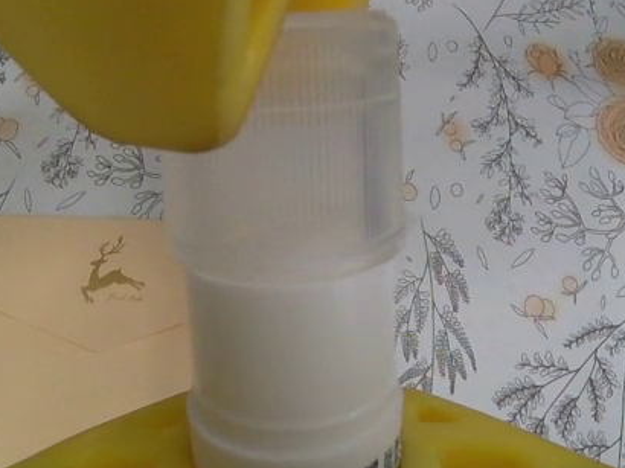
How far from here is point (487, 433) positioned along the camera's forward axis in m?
0.077

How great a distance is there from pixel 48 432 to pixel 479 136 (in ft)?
0.745

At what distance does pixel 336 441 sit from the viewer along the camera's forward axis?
0.205 ft

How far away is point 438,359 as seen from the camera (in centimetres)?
25.2

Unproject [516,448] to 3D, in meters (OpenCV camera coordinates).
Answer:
(0.024, 0.026, 0.073)

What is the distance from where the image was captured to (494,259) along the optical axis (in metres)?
0.268

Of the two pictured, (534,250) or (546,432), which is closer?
(546,432)

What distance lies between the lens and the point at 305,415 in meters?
0.061

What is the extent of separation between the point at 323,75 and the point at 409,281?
21.3cm

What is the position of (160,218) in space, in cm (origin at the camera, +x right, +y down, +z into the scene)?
(-6.7, -0.7, 25.9)

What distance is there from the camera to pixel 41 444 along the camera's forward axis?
22.6 centimetres

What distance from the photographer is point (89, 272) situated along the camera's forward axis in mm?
246

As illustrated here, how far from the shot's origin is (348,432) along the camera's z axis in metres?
0.063

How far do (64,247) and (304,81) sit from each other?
0.221 meters

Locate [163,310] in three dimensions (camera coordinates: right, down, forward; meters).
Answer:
(-0.061, 0.031, 0.244)

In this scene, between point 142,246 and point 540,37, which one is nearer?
point 142,246

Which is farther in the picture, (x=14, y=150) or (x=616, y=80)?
(x=616, y=80)

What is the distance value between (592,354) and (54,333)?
0.736ft

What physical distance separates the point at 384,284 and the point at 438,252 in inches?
8.18

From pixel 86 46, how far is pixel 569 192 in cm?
27.7

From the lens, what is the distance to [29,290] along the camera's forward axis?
0.241 meters

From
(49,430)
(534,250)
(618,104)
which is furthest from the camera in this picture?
(618,104)

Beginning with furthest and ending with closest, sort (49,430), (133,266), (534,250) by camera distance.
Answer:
(534,250), (133,266), (49,430)
